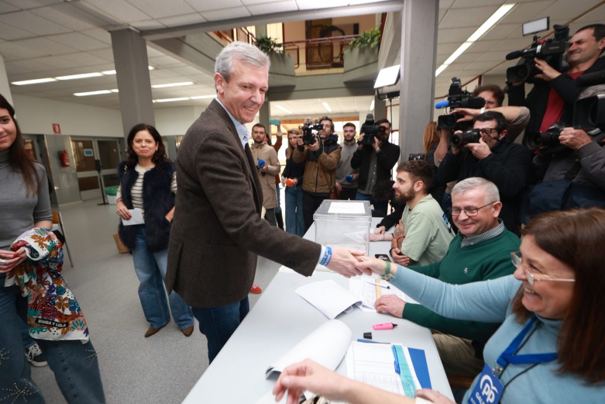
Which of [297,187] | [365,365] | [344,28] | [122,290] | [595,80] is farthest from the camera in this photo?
[344,28]

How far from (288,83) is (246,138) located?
7712mm

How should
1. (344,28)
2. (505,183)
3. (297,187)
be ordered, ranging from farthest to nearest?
1. (344,28)
2. (297,187)
3. (505,183)

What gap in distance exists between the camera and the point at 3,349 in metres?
1.15

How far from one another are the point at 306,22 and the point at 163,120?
636 cm

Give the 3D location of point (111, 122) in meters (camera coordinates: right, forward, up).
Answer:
(-6.19, 9.41, 2.58)

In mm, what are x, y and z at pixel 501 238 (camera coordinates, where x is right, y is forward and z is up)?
(799, 1164, -147)

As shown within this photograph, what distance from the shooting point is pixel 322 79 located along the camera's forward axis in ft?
27.6

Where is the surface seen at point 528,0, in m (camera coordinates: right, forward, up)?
(2.75, 3.53, 2.44)

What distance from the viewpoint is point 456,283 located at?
1.24 metres

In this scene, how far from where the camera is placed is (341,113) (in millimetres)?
13391

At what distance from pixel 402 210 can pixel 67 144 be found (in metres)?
9.25

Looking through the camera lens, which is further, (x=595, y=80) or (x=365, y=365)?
(x=595, y=80)

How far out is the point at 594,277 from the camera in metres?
0.62

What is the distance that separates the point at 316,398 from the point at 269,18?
3.91 meters

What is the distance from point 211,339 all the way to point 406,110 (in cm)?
282

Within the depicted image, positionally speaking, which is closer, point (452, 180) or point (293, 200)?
point (452, 180)

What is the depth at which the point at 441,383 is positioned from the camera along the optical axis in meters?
0.79

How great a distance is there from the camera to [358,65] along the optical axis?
7566 mm

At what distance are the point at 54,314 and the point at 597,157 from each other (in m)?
2.38

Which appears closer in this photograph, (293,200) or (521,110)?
(521,110)

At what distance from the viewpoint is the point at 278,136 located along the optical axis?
15.1 ft

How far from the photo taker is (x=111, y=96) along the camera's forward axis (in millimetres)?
7668
